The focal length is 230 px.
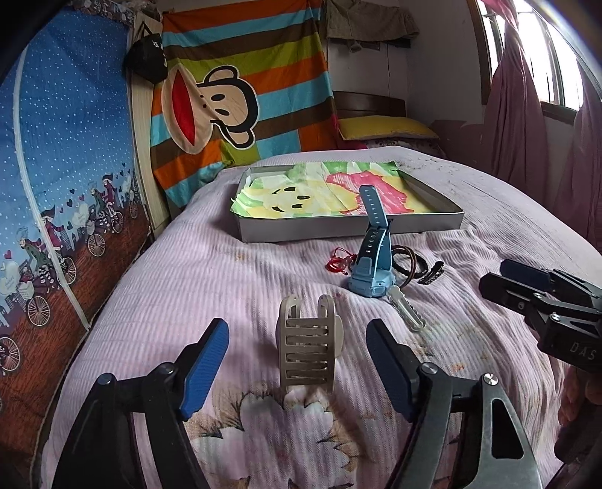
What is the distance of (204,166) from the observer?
1.204 meters

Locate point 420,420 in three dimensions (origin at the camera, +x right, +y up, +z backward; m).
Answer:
(0.036, -0.046, -0.049)

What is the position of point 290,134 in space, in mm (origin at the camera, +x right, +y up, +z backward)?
(-47, 875, -1409)

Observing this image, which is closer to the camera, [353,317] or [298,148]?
[353,317]

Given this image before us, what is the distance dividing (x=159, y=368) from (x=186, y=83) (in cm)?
169.1

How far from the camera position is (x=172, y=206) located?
1.352 metres

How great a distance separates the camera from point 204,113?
1.155 m

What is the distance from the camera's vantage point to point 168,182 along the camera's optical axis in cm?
123.5

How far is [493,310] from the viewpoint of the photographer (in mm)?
180

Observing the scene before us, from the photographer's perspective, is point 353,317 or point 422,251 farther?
point 422,251

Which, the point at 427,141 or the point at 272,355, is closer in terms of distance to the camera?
the point at 272,355

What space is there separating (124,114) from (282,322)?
1.316 meters

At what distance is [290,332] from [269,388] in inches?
1.88

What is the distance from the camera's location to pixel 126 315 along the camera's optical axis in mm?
153

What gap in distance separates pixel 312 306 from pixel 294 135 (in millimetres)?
1516

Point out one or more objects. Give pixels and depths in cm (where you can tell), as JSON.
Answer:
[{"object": "red cord", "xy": [339, 261]}, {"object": "bed", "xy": [211, 263], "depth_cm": 22.5}, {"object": "blue watch", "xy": [371, 263], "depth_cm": 20.9}, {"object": "shallow box", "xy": [350, 226], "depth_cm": 27.9}]

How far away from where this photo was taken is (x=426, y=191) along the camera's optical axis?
40.0 cm

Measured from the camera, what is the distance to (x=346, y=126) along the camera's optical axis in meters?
1.273
